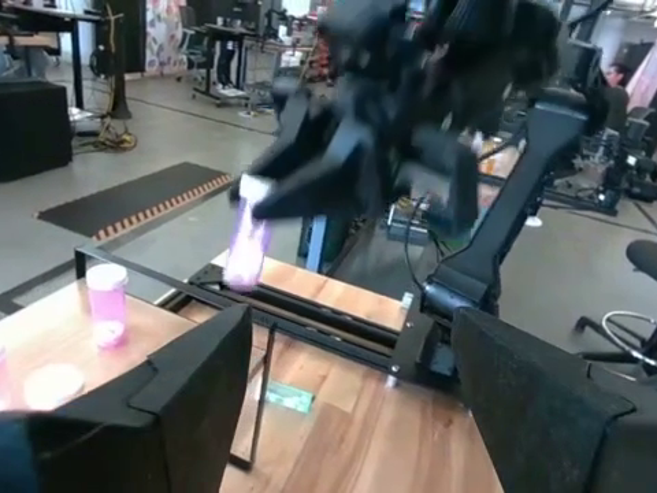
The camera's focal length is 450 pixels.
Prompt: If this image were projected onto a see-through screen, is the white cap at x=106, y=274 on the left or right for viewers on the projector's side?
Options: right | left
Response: left

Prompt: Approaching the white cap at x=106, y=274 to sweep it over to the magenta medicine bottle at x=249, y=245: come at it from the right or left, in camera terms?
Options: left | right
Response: left

